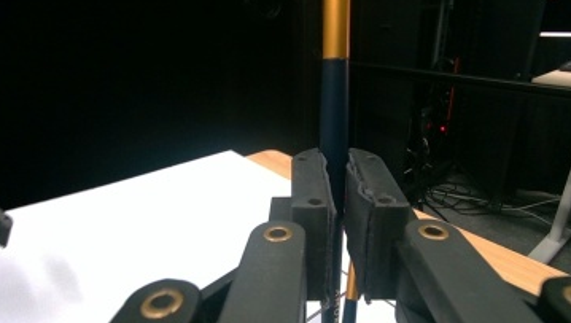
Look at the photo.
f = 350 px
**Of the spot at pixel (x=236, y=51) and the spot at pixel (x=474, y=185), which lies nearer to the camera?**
spot at pixel (x=236, y=51)

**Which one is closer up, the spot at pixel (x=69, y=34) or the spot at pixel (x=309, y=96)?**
spot at pixel (x=69, y=34)

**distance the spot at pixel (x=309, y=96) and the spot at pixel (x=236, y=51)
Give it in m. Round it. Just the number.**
0.4

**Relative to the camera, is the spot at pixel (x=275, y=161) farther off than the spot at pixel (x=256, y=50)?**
No

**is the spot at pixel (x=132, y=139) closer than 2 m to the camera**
Yes

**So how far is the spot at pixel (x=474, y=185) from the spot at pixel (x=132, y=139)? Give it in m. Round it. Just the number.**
1.7

